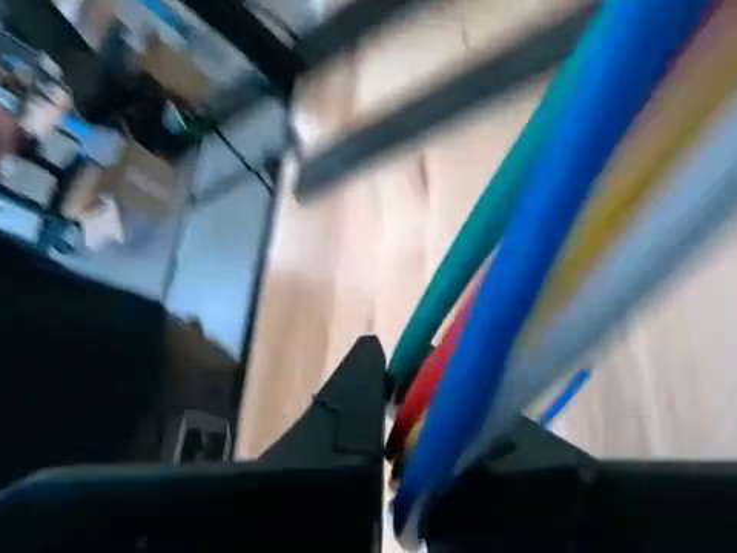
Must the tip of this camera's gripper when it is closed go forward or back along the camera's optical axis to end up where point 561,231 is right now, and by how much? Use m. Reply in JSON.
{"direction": "back", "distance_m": 0.063}

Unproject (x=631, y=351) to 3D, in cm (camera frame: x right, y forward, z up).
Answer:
(13.2, 25.1, -3.7)

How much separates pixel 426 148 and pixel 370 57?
163 mm

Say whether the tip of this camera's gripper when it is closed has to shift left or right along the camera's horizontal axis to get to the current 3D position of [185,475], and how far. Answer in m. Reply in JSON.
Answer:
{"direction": "left", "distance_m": 0.020}

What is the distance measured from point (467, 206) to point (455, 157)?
48 mm

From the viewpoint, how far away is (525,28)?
374mm

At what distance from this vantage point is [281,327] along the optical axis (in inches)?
17.04

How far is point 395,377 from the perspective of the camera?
0.09m

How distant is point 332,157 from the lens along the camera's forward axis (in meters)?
0.48

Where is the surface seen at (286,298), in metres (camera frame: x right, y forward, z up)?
(-0.074, 0.444, -0.020)

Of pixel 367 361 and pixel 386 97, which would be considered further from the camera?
pixel 386 97

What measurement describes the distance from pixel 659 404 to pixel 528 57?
25.1 centimetres

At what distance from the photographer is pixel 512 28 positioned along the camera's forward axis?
0.39 metres

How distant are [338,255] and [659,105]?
38.3 cm

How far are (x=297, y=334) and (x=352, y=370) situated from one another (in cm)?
34.1

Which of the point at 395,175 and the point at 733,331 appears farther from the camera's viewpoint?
the point at 395,175

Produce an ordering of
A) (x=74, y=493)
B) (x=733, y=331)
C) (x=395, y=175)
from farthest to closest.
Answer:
1. (x=395, y=175)
2. (x=733, y=331)
3. (x=74, y=493)

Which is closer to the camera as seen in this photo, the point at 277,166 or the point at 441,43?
the point at 441,43

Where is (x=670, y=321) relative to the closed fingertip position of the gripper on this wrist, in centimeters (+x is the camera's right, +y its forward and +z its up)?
(14.0, 13.5, -0.4)

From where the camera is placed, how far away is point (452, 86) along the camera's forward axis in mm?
404

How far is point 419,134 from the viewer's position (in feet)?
1.35

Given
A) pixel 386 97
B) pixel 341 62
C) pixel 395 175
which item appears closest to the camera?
pixel 395 175

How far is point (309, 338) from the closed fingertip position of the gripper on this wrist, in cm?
30.2

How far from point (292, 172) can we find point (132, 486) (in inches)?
19.76

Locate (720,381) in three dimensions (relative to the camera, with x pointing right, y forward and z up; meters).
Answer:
(0.157, 0.223, -0.047)

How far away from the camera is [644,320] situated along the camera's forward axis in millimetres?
252

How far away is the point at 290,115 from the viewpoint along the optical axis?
22.20 inches
